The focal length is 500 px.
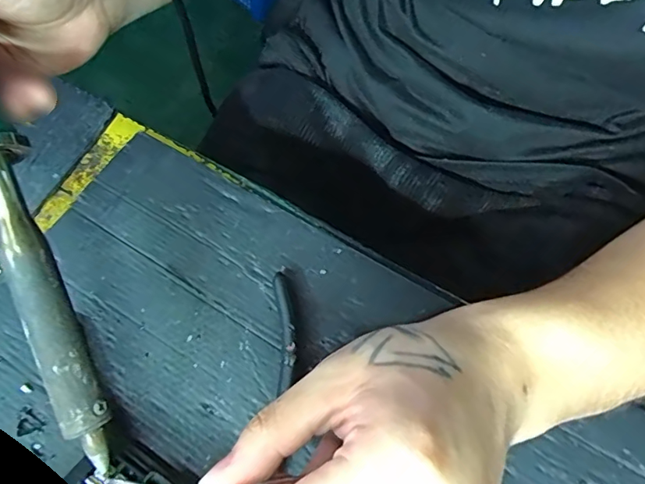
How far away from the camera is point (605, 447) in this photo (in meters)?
0.252

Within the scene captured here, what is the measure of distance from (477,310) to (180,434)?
0.494 feet

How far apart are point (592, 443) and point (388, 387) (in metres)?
0.131

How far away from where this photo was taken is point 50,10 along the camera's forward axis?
225mm

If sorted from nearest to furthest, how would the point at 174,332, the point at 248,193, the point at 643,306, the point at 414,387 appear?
the point at 414,387 < the point at 643,306 < the point at 174,332 < the point at 248,193

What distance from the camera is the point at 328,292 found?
0.890 ft

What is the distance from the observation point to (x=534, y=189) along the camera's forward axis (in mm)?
357

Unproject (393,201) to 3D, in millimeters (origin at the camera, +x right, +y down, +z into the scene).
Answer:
(52, -31, 377)

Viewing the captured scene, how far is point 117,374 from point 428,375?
15.8cm

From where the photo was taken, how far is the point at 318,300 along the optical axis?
270mm

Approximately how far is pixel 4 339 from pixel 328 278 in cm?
17.5

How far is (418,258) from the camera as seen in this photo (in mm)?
356

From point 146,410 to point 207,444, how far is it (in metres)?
0.035

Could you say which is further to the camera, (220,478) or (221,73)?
(221,73)

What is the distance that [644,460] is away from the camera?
0.251 metres

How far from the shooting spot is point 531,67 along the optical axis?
316 millimetres

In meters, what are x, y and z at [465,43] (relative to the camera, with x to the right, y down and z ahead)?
(0.090, -0.127, 0.316)

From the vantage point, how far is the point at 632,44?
24.5 cm

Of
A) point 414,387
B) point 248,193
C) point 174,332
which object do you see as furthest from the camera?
point 248,193

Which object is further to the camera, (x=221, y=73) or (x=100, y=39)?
(x=221, y=73)

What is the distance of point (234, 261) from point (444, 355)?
12.6cm

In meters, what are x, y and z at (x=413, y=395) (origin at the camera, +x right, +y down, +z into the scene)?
(0.030, 0.050, 0.175)

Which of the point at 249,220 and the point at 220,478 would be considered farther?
the point at 249,220
